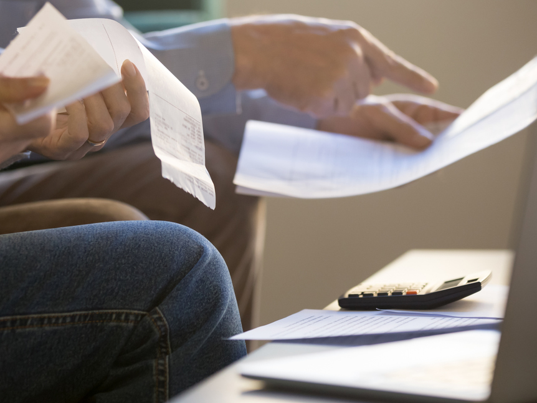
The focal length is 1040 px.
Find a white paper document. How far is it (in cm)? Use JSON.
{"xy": [381, 160], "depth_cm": 101.2}
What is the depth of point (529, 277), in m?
0.622
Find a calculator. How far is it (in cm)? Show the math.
Position in the image: (413, 294)
Edge pixels: (338, 301), (486, 282)
Span in pixels = √((486 − 338)² + (301 − 282)²) = 149 px
Real span ≈ 11.5 cm
Depth = focal length × real span ÷ span in pixels = 1040 × 11.5 ÷ 149 = 80.3 cm
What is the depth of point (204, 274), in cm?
76.3
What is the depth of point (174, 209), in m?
1.163
